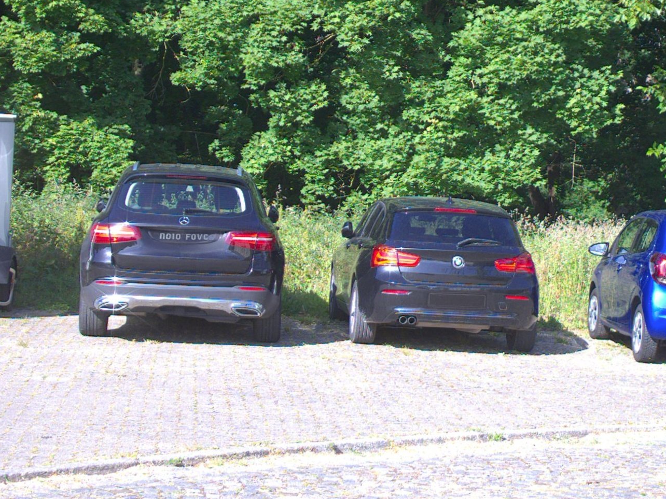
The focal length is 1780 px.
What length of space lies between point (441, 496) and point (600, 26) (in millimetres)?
20736

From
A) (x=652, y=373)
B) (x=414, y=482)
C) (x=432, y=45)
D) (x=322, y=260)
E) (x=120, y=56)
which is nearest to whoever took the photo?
(x=414, y=482)

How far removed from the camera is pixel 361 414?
475 inches

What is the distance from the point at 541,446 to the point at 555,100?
59.5ft

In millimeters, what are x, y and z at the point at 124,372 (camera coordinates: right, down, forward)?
(-1605, 944, 13739)

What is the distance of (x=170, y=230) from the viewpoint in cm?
1554

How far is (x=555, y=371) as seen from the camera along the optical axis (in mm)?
15422

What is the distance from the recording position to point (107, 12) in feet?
94.4

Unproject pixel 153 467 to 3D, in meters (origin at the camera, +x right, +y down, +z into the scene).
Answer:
(-0.97, 1.18, 9.67)

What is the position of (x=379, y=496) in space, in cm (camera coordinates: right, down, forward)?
(24, 126, 908)

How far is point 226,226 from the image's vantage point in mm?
15767

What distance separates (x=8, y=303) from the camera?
60.7 feet

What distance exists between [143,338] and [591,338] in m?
5.18

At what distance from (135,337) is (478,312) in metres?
3.13

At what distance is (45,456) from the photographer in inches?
387

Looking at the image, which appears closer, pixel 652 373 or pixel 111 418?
pixel 111 418

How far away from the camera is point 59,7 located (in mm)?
28529

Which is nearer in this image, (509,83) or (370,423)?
(370,423)

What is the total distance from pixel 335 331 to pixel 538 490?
27.8 feet

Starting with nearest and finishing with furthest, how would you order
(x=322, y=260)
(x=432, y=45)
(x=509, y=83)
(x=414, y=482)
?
1. (x=414, y=482)
2. (x=322, y=260)
3. (x=509, y=83)
4. (x=432, y=45)

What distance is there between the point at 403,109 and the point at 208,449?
2660 centimetres

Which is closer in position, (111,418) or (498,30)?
(111,418)

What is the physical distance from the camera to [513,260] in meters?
16.2
